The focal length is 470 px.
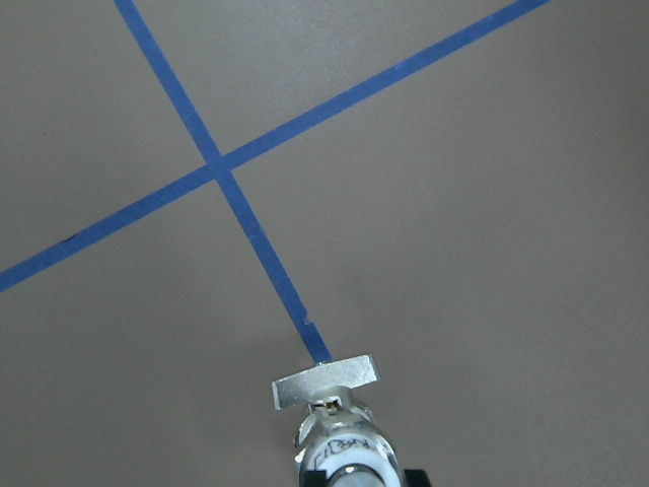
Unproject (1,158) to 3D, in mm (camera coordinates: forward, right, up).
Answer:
(271, -188, 48)

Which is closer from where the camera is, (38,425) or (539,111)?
(38,425)

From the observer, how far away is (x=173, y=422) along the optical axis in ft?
0.838

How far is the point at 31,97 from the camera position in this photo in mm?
276

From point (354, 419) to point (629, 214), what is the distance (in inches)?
8.20

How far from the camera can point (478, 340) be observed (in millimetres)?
265

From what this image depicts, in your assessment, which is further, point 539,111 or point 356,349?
point 539,111

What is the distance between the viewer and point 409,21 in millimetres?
288

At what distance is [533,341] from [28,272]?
0.288 metres

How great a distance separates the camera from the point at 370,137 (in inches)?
10.95

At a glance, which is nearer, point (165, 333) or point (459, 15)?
point (165, 333)

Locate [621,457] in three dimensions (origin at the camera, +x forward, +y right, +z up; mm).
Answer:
(258, 165, -120)

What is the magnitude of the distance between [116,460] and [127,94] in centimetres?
20.7

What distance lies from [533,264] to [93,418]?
0.857 feet

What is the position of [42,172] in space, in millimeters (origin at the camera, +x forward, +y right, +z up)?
(271, -164, 40)

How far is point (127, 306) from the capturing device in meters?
0.263

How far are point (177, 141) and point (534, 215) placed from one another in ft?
0.703

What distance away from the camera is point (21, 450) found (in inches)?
9.90

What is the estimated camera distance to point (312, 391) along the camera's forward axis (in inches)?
8.50

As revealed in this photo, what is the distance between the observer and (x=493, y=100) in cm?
28.3

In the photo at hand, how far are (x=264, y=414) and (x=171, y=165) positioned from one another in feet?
0.495
